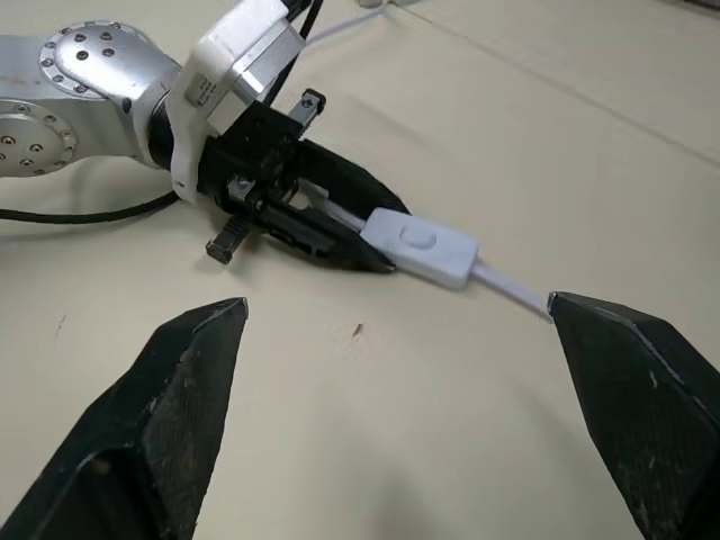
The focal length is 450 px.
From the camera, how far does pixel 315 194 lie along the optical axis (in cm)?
25.7

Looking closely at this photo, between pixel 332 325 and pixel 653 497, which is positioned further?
pixel 332 325

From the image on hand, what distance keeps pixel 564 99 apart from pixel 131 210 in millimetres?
290

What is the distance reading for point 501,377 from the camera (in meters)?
0.187

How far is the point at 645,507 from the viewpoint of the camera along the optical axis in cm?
6.9

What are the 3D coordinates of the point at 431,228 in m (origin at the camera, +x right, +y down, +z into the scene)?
(0.038, -0.020, 0.220)

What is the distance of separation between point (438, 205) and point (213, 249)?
4.88 inches

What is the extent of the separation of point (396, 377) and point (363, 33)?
1.019ft

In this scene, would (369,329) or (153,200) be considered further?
(153,200)

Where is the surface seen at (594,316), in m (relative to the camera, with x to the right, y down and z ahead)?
(0.046, 0.009, 0.084)

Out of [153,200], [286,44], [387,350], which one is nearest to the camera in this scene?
[286,44]

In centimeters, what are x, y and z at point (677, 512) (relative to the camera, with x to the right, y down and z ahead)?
(4.6, 3.4, 6.2)

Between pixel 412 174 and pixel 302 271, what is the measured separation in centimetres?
9.2

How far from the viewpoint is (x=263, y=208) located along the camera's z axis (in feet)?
0.719

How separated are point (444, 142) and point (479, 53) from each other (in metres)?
0.116

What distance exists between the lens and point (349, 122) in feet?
0.987

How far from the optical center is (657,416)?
6.6cm

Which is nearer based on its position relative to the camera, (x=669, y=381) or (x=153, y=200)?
(x=669, y=381)

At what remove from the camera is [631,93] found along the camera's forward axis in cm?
30.1

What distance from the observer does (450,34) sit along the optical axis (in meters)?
0.366

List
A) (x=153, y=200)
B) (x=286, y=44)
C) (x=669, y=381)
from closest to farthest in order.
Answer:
(x=669, y=381), (x=286, y=44), (x=153, y=200)

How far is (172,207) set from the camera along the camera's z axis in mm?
263
